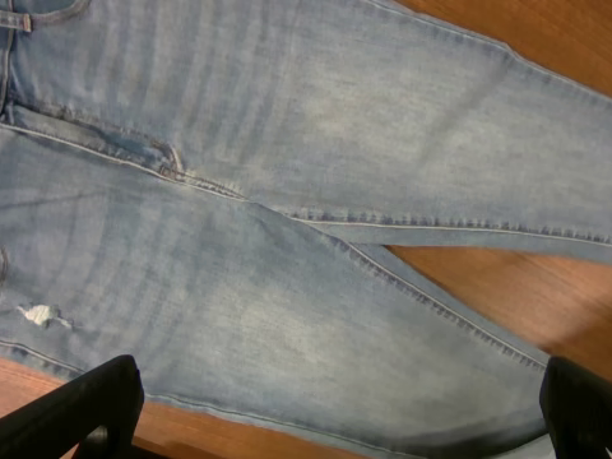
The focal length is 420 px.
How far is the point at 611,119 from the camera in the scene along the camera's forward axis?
40.4 cm

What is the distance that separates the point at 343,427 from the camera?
16.98 inches

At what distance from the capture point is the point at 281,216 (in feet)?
1.292

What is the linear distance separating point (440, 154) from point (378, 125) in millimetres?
69

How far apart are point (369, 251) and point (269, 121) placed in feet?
0.508

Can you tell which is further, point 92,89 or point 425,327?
point 425,327

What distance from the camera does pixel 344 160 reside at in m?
0.391

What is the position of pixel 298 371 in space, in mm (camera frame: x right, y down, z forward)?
(-6, 143, 419)

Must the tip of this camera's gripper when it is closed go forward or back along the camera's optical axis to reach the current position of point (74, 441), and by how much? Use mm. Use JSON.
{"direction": "back", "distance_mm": 17}

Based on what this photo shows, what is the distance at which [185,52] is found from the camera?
368 mm

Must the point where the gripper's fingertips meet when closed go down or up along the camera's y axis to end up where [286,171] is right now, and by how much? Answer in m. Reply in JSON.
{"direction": "up", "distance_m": 0.088}

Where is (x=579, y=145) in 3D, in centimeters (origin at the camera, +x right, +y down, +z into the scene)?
(28.6, -8.8, 40.6)

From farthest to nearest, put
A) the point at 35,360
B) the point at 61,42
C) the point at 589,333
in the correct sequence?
the point at 589,333 > the point at 35,360 > the point at 61,42

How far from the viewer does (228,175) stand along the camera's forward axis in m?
0.385

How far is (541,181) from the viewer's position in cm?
40.8

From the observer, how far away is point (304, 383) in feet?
1.382

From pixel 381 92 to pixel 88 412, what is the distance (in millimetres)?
363

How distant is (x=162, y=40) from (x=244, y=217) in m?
0.167

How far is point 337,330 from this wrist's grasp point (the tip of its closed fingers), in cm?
32.9

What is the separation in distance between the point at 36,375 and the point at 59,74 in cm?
26.8

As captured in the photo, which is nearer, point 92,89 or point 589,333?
point 92,89

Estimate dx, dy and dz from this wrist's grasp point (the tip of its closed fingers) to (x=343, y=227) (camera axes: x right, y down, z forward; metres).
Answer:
(0.029, -0.036, 0.305)

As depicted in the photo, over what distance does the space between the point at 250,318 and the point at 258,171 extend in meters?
0.141

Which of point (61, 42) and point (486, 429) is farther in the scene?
point (486, 429)

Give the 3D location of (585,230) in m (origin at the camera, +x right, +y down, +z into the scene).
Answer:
(0.303, 0.001, 0.420)

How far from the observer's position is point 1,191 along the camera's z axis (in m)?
0.374

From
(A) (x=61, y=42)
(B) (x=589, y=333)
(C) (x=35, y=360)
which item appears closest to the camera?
(A) (x=61, y=42)
